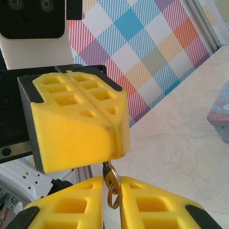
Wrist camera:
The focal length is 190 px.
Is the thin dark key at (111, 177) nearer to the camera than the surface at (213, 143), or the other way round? That's the thin dark key at (111, 177).
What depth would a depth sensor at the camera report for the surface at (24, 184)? 0.416 meters, roughly.
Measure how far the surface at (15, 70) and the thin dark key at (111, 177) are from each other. Best guess: 0.089 meters.
